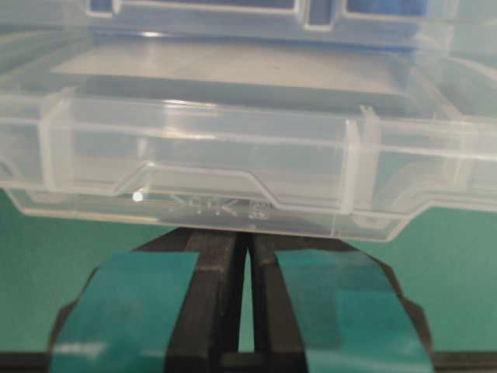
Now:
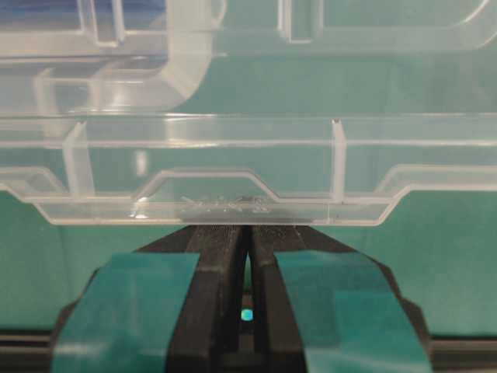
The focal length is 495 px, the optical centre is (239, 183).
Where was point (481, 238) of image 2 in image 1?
out of view
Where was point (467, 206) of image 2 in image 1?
out of view
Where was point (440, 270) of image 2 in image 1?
out of view
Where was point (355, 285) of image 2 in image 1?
on the gripper
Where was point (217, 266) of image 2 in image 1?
on the gripper
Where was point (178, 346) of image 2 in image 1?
on the gripper
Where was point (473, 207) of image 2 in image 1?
out of view
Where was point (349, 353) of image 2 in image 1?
on the gripper
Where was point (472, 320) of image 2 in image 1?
out of view
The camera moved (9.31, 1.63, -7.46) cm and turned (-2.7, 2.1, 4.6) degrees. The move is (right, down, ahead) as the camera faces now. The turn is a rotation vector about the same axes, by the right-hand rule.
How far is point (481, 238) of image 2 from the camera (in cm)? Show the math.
In image 1: out of view, so can't triangulate
Estimated depth ~ 38.7 cm
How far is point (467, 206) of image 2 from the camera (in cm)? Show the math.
In image 1: out of view, so can't triangulate
Estimated depth ~ 37.6 cm
